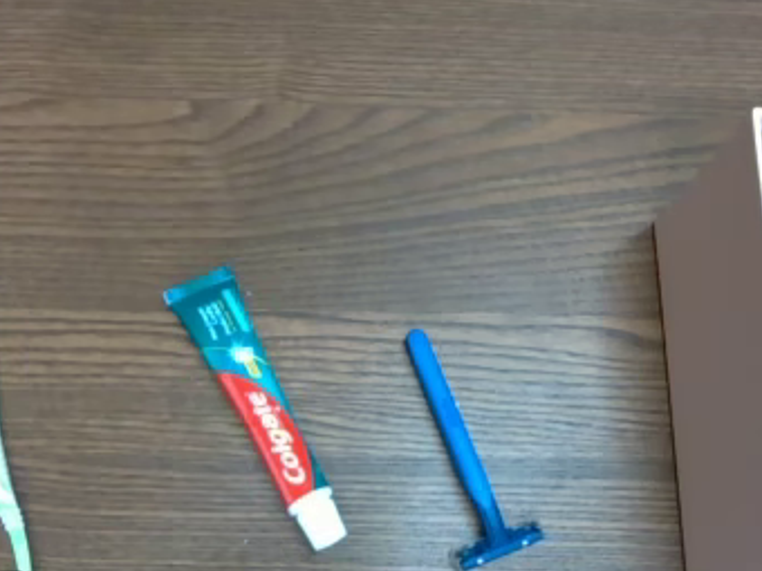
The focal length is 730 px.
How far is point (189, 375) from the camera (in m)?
0.351
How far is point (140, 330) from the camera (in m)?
0.356
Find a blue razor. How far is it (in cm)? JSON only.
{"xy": [505, 538], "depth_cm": 32.9}
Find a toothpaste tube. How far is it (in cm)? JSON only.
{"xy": [205, 301], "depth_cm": 35.2}
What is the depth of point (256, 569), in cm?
32.7
